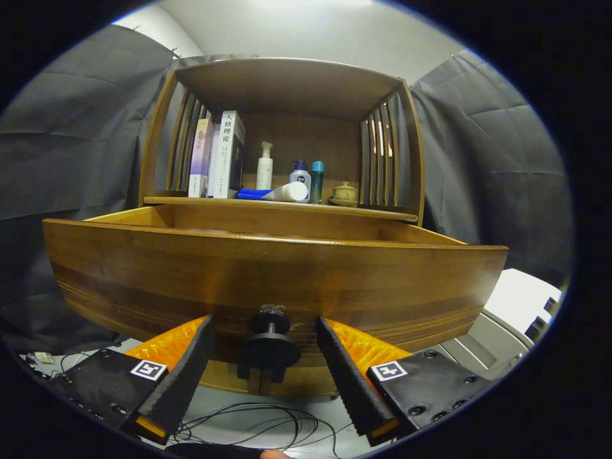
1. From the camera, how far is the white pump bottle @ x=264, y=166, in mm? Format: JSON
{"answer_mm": 552}
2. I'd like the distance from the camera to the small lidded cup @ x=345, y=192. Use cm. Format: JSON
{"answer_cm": 59.2}
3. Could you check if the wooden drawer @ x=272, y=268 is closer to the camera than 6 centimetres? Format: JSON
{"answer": false}
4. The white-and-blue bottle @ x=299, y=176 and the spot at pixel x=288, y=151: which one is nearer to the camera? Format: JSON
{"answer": "white-and-blue bottle @ x=299, y=176"}
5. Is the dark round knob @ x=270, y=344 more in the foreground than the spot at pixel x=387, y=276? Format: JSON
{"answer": true}
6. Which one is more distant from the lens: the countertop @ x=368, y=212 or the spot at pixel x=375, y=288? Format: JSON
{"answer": "countertop @ x=368, y=212"}
